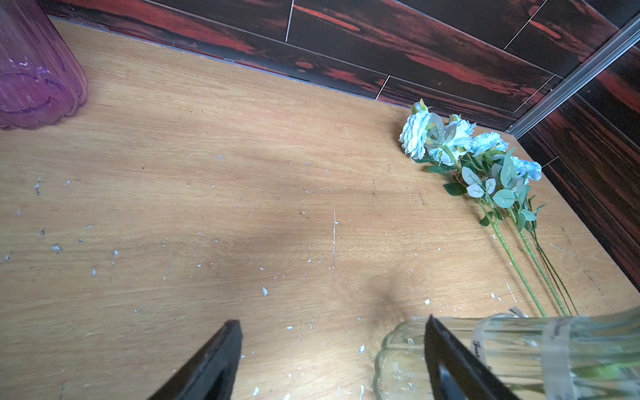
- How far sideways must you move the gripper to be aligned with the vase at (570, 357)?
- 10.7 centimetres to the right
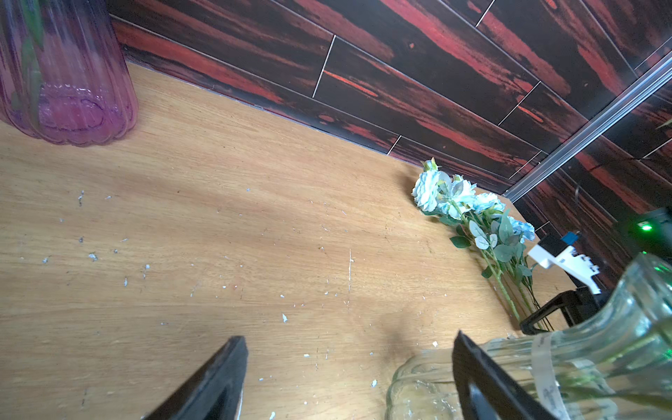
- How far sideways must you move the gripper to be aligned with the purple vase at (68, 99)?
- 25.7 centimetres to the left
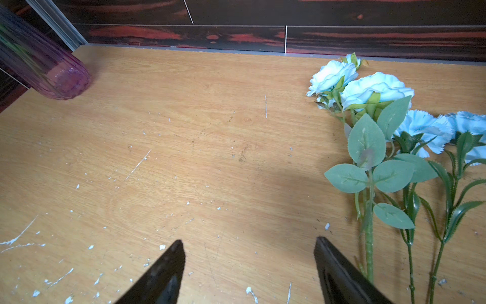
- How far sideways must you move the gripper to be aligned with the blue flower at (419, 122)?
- 21.3 centimetres to the right
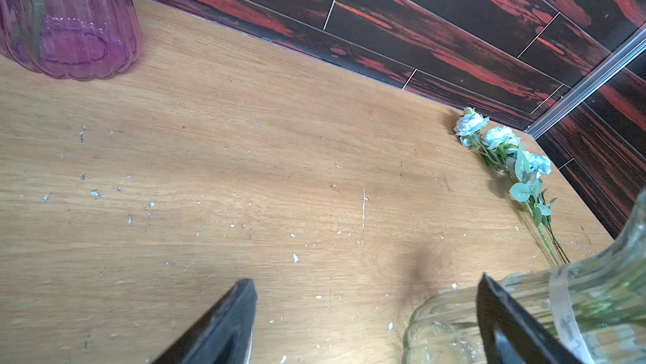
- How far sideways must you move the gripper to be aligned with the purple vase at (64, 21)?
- 25.8 centimetres to the left
